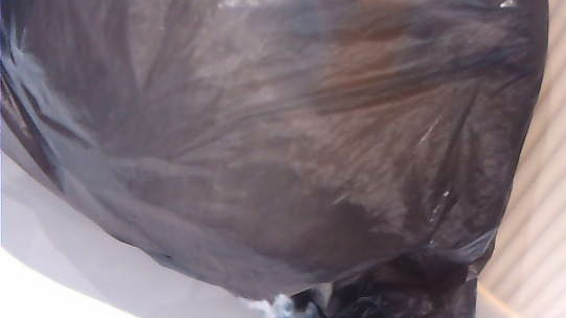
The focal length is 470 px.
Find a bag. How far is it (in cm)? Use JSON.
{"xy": [284, 78], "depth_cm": 16.7}
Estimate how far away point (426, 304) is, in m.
0.195
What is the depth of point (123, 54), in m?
0.168
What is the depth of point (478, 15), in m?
0.170
